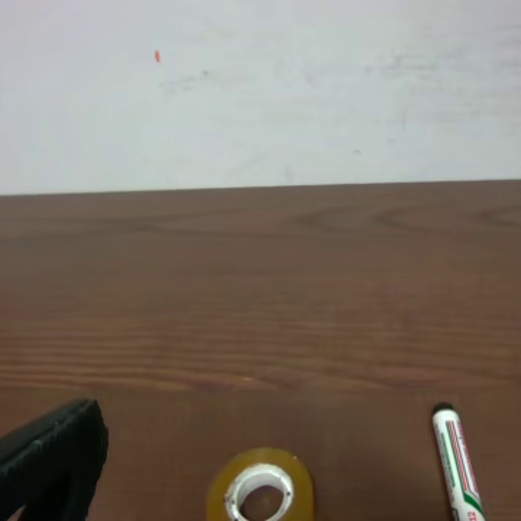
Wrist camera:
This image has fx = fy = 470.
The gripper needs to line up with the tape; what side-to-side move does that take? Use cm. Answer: 3.0 cm left
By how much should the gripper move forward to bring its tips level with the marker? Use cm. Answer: ~13.5 cm
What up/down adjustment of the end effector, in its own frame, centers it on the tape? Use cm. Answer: 13.9 cm down
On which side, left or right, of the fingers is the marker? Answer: right
